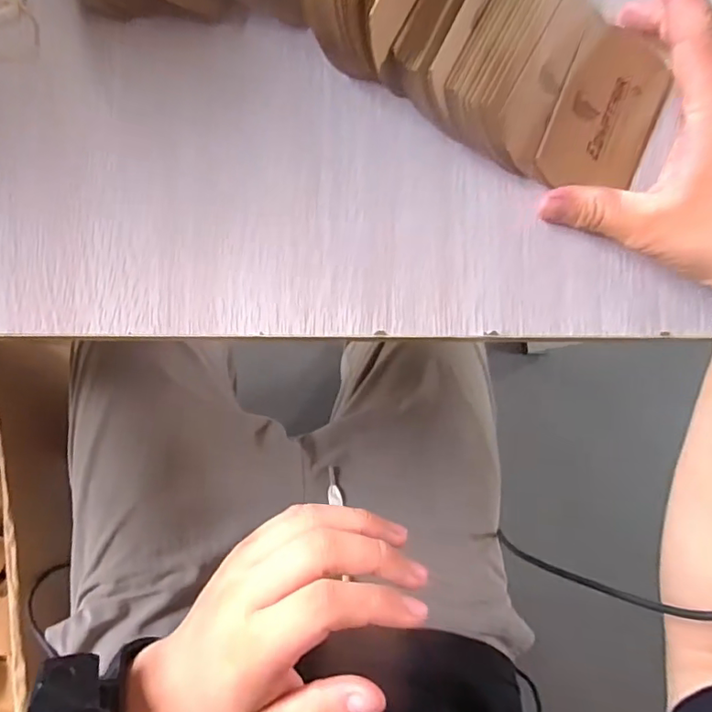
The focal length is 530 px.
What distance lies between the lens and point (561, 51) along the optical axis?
12.28 inches

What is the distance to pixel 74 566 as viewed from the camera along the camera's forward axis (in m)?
0.435

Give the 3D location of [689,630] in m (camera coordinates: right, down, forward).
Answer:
(0.204, 0.173, 0.358)

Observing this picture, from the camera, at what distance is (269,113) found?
0.976 feet

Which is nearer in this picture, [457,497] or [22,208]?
[22,208]

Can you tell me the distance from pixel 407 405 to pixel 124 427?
10.42 inches

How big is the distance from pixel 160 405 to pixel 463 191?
292mm

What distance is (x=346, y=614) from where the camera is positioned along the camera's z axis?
8.35 inches

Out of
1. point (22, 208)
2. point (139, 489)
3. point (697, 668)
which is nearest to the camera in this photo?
point (22, 208)

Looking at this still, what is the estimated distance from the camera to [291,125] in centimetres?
30.0

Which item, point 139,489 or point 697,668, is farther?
point 139,489

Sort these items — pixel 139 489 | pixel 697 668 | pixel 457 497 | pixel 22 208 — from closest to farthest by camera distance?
pixel 22 208
pixel 697 668
pixel 139 489
pixel 457 497

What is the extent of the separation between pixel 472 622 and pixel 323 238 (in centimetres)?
35.2

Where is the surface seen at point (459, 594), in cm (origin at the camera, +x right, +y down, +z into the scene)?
(8.6, 20.6, 46.5)

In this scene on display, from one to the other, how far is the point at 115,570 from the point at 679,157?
0.467m

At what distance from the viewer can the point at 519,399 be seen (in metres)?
1.009

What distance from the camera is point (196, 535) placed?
0.438 meters

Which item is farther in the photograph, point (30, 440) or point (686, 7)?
point (30, 440)

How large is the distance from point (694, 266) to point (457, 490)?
0.277m

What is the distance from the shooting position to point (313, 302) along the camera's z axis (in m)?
0.295

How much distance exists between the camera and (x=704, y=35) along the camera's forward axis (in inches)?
10.88

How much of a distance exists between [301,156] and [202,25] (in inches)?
3.57

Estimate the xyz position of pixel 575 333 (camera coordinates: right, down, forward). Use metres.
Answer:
(0.120, -0.011, 0.321)
